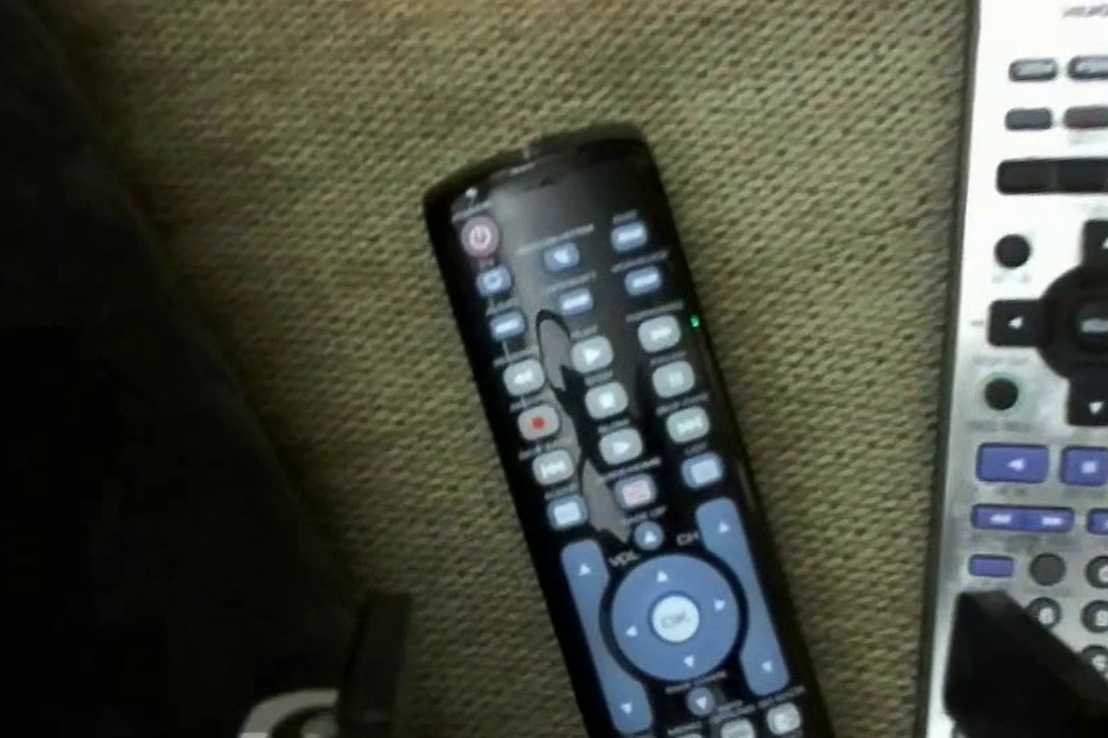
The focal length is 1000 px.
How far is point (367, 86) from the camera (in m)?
0.223
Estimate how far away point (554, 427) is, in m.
0.193
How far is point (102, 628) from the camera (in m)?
0.132
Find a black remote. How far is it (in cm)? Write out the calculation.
Location: (551, 222)
Endpoints: (527, 540), (746, 472)
Size in pixels = √((746 - 527)² + (540 - 472)²) = 229 px
Actual size ≈ 4.5 cm
Distance from the camera = focal length × actual size / size in pixels = 1000 × 4.5 / 229 = 19.7 cm
